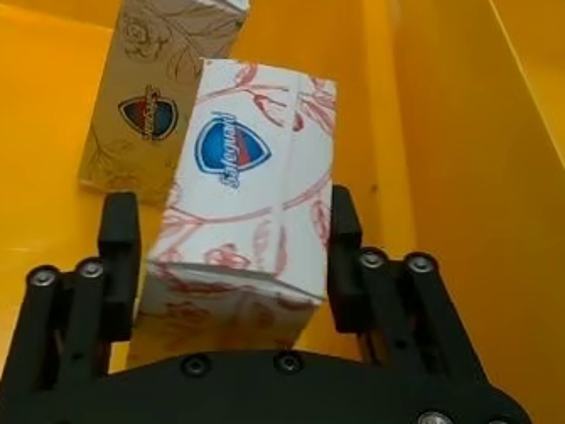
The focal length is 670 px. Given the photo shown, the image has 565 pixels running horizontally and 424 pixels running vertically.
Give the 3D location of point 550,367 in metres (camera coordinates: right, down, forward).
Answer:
(0.059, 0.034, 0.159)

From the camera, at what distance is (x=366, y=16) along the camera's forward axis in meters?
0.258

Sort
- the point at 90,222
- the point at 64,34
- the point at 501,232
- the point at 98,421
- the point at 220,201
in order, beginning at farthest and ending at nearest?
the point at 64,34
the point at 90,222
the point at 501,232
the point at 220,201
the point at 98,421

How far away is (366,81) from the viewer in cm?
23.6

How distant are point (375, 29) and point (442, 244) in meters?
0.090

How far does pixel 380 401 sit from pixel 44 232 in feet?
0.511

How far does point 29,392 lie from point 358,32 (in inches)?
7.41

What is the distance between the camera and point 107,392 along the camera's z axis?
0.116m

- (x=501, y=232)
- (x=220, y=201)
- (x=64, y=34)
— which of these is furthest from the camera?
(x=64, y=34)

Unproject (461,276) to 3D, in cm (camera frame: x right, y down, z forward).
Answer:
(5.1, 1.8, 20.1)

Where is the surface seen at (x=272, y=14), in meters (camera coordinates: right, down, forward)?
(-0.004, -0.088, 0.289)

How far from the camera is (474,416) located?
11.8 cm

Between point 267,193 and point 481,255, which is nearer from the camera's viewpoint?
point 267,193

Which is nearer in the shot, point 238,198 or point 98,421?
point 98,421

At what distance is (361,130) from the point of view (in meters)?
0.229

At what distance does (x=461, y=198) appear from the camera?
0.664 ft

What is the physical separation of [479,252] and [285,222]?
0.074m

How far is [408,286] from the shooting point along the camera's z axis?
0.500 ft

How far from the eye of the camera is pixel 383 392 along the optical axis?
0.120m

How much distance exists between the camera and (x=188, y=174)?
14.3cm

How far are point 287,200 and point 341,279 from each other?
0.023m

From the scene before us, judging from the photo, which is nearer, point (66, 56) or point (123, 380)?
point (123, 380)

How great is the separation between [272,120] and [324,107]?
0.014 meters
